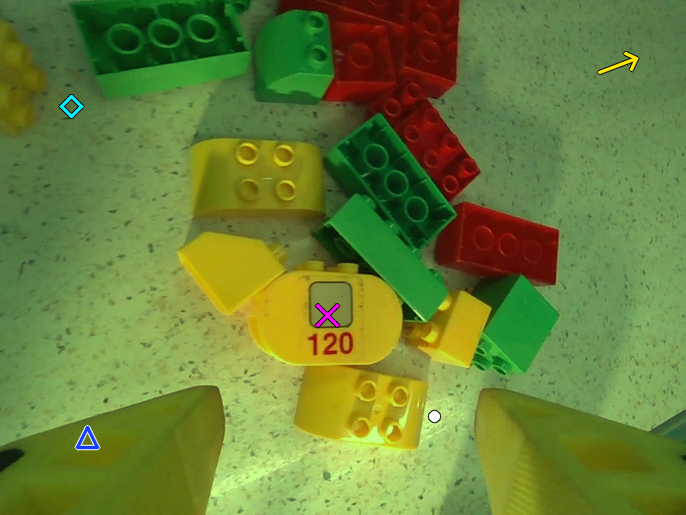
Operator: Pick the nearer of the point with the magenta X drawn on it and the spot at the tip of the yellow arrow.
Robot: The point with the magenta X drawn on it
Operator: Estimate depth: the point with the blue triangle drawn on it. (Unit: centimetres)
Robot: About 7.0 cm
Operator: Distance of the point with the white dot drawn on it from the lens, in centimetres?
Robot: About 21.7 cm
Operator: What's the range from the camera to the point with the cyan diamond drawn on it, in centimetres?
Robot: About 17.8 cm
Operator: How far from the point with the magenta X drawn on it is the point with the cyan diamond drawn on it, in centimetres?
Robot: About 14.2 cm
